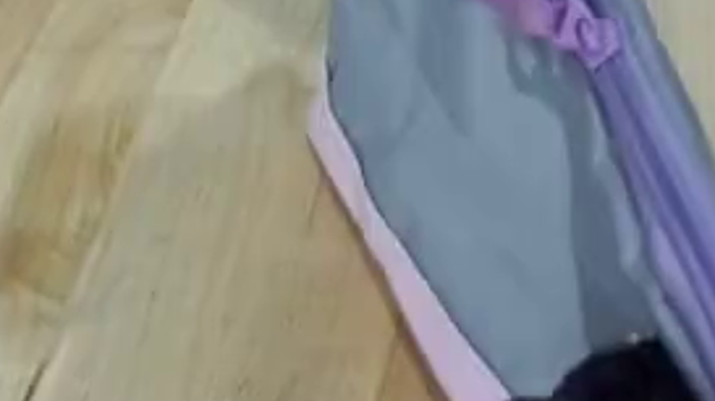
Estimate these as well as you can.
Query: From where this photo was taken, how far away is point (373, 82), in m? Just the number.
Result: 0.233
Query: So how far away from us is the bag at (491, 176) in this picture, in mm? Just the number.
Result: 208
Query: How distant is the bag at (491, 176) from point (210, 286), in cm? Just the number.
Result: 10.8
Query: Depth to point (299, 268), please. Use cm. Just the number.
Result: 28.6
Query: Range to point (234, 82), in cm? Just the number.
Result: 33.4
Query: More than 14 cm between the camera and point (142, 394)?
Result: Yes
